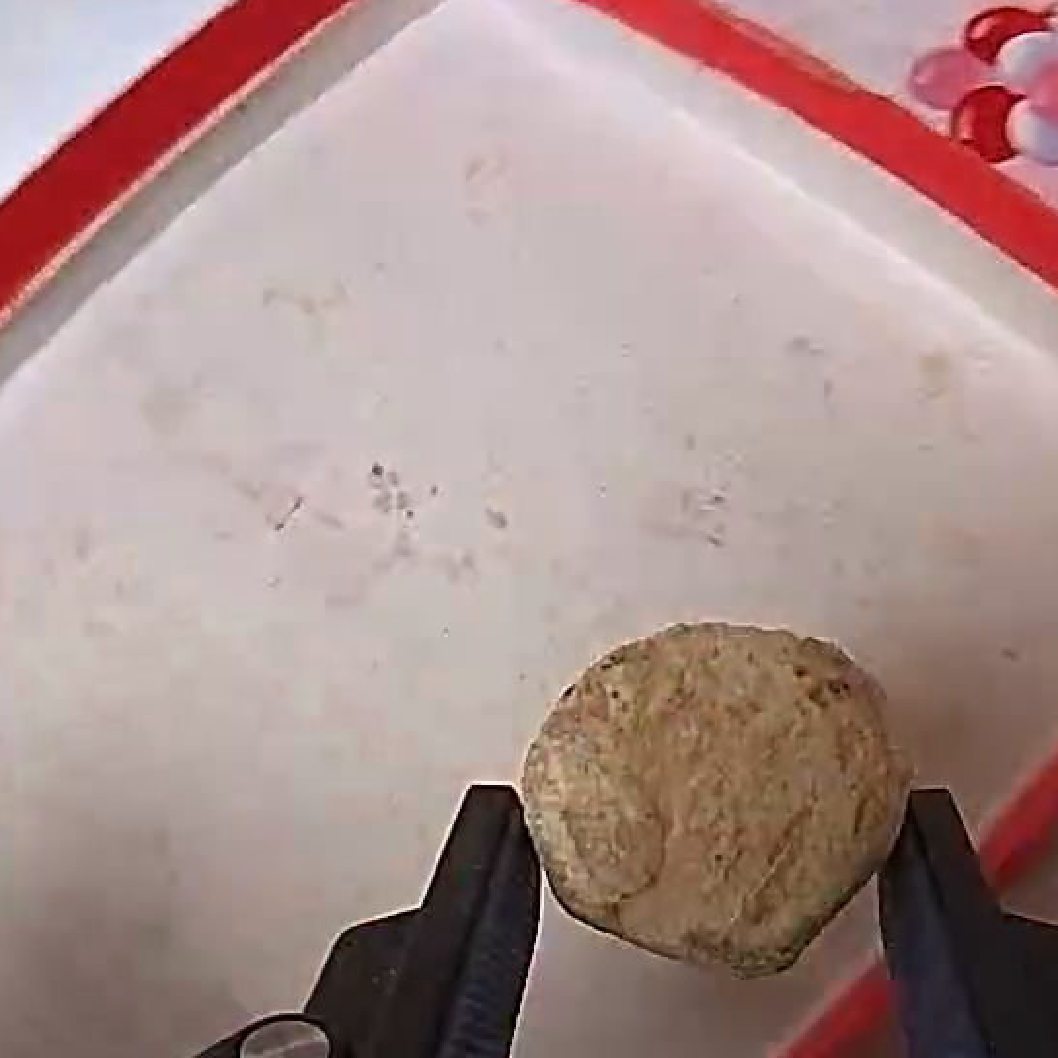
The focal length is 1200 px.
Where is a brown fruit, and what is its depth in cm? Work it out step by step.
Location: (714, 801)
Opposite edges: (539, 730), (890, 847)
Size in pixels = sqrt((890 - 539)^2 + (847 - 730)^2) = 370 px
Real size: about 3.4 cm
Distance = focal length * real size / size in pixels = 1200 * 3.4 / 370 = 11.0 cm
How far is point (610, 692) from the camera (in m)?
0.111
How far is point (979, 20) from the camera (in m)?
0.235
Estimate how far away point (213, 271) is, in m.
0.220
